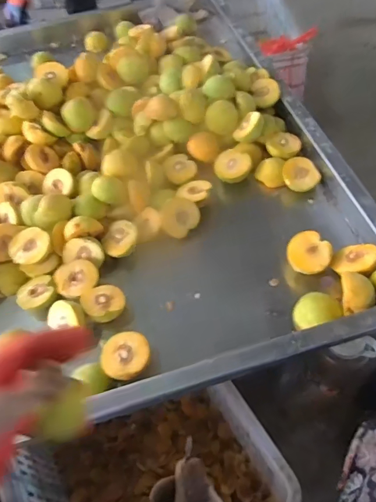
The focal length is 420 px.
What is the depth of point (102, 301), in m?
0.58
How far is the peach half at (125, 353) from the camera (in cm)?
55.0
